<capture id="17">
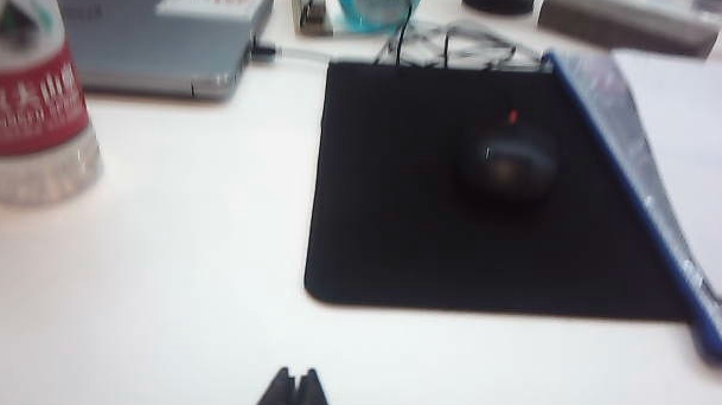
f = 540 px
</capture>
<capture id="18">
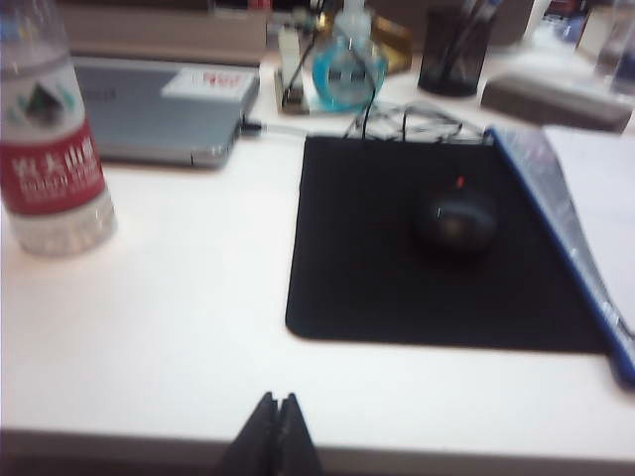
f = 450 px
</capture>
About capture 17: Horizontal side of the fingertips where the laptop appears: left
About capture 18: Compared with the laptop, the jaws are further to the right in the image.
